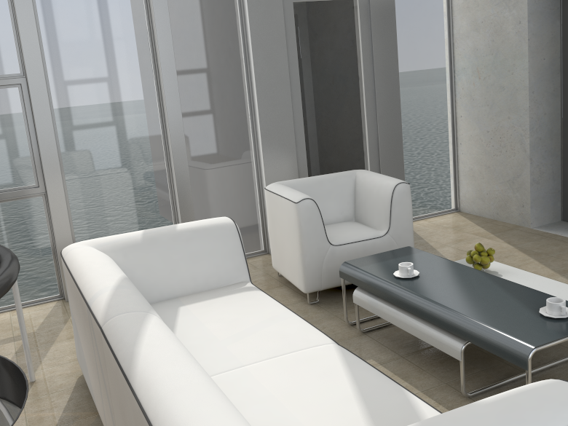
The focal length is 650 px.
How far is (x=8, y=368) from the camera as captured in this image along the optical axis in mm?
3798

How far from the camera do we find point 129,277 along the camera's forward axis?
333cm

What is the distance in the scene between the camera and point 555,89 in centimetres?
527

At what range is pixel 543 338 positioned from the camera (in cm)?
250

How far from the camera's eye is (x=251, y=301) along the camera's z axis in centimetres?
321

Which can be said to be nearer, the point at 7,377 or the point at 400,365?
the point at 400,365

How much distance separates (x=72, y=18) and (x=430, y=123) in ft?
10.5

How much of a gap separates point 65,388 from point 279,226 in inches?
67.2

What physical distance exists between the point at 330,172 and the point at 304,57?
978mm

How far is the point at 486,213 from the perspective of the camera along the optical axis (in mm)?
5854

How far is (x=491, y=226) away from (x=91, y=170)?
3.35 m

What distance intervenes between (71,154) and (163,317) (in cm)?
201

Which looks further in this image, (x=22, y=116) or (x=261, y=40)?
(x=261, y=40)

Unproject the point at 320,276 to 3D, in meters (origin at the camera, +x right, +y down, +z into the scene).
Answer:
(0.23, 0.40, 4.12)

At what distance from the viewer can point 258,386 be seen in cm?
235

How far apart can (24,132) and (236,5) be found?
1840 millimetres

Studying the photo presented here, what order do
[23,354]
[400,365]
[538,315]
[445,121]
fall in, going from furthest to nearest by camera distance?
[445,121]
[23,354]
[400,365]
[538,315]

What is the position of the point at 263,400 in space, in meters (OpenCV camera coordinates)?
(-0.07, 0.65, 2.25)

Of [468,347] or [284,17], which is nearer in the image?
[468,347]

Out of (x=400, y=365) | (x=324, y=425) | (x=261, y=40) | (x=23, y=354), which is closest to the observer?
(x=324, y=425)

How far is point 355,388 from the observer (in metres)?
2.27

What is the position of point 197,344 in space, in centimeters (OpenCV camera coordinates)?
(-37, 56, 276)

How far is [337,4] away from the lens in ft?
17.2
